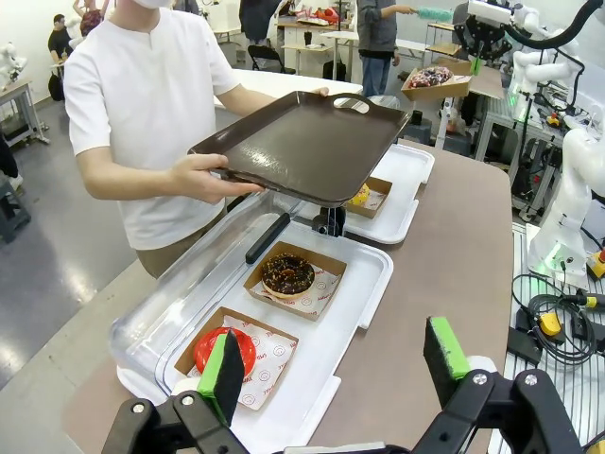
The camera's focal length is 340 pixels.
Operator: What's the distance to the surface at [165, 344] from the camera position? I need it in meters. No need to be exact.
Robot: 0.33
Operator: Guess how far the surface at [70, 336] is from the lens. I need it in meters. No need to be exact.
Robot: 1.40
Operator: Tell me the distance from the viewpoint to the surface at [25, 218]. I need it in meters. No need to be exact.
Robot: 2.00
